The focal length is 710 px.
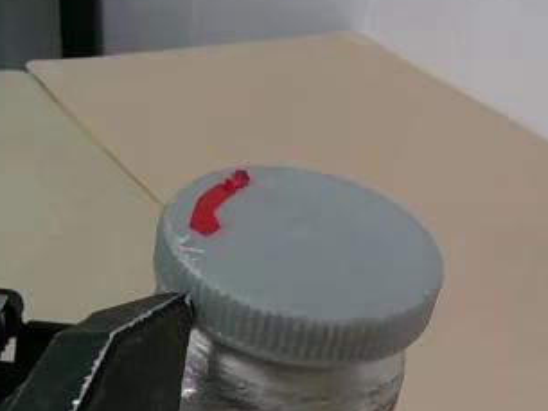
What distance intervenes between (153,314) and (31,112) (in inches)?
21.82

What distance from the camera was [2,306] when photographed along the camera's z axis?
0.150m

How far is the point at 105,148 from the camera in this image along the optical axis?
0.568m

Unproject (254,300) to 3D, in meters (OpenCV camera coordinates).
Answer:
(-0.002, 0.013, 0.093)

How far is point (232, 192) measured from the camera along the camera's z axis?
0.380 ft

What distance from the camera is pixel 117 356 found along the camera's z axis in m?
0.074

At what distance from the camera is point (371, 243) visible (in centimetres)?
11.0

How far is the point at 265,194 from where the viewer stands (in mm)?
117

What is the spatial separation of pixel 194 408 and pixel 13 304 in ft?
0.210

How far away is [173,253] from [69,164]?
1.495 ft

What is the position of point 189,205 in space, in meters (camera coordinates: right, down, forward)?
(-0.013, 0.000, 0.115)

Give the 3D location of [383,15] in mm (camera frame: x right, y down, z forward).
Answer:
(134, -231, 862)

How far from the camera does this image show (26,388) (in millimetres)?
70

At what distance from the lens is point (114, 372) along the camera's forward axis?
7.2cm

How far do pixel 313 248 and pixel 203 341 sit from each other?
21mm

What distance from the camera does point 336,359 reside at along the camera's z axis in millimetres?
96

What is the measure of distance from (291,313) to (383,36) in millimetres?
818
